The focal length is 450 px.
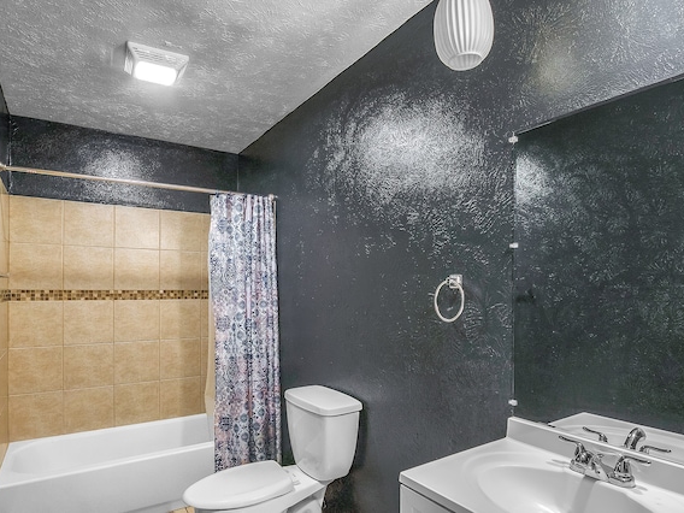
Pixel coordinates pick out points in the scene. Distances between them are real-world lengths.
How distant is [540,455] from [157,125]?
9.87ft

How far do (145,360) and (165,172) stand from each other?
143 cm

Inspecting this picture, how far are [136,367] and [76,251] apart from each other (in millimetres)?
936

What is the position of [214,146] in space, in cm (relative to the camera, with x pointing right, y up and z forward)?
(-102, 88, 363)

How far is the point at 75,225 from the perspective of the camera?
316cm

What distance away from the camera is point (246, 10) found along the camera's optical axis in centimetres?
182

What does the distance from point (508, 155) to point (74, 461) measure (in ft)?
10.6

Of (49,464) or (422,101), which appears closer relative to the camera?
(422,101)

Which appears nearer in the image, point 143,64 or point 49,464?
point 143,64

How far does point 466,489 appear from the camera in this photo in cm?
107

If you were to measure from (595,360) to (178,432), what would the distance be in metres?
3.04

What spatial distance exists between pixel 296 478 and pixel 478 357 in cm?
118

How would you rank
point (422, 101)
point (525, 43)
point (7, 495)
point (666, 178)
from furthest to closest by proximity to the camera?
point (7, 495), point (422, 101), point (525, 43), point (666, 178)

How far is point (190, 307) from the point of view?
11.6ft

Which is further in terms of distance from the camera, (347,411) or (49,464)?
(49,464)

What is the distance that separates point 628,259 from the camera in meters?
1.17

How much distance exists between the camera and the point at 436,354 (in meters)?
1.72

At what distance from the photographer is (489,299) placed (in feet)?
4.95

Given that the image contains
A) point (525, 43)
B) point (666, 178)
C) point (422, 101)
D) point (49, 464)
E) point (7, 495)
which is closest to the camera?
point (666, 178)

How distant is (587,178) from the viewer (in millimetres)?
1274

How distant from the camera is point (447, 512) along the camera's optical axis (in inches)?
40.4

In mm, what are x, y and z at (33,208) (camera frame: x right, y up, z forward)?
(-2061, 317, 3016)

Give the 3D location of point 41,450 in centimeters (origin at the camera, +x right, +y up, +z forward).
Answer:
(-192, -124, 289)
